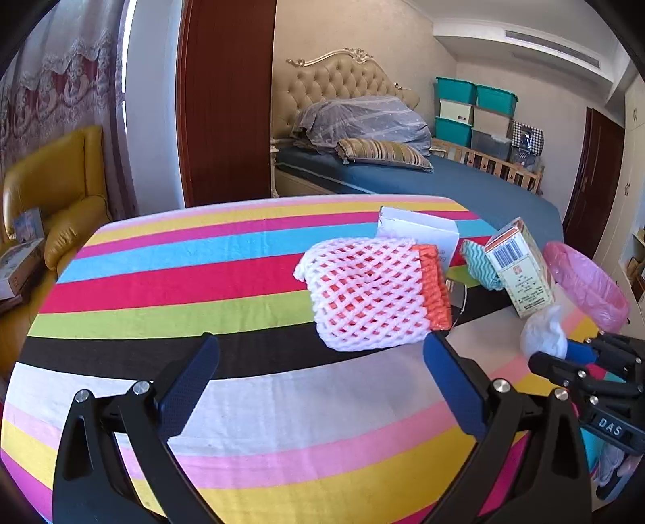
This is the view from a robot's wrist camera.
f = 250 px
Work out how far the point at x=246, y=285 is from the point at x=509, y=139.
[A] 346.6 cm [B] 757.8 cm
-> [A]
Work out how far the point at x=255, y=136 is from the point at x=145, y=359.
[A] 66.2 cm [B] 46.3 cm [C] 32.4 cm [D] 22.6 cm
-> [A]
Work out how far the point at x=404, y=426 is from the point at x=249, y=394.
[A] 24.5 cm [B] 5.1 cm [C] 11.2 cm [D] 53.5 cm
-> [C]
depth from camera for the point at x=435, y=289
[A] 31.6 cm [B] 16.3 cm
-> [B]
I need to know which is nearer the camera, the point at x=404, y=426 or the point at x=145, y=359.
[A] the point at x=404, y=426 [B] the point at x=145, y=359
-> [A]
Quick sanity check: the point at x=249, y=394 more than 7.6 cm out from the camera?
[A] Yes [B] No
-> [A]
